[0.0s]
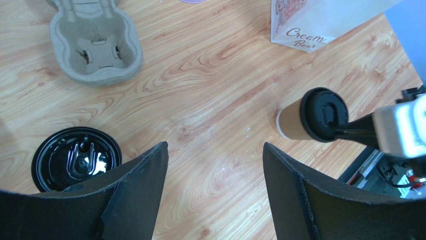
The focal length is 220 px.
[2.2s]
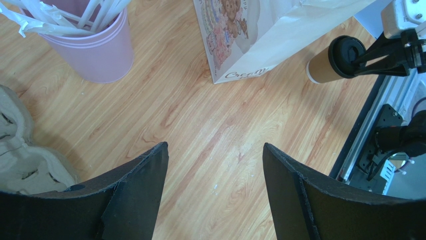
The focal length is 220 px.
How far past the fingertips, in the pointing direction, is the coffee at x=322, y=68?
roughly 300 mm

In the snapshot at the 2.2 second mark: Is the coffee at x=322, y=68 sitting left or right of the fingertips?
right

